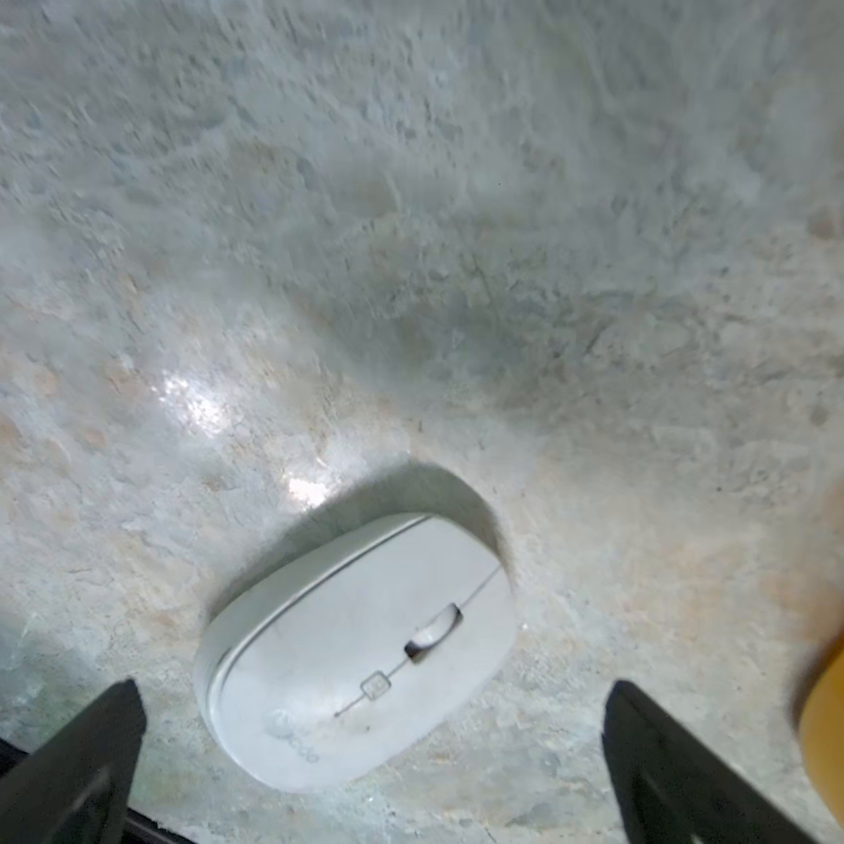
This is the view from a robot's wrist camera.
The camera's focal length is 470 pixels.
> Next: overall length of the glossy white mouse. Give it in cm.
around 8.7cm
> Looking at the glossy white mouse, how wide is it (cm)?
around 5.7cm
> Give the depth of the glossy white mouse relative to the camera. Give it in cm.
around 12.0cm
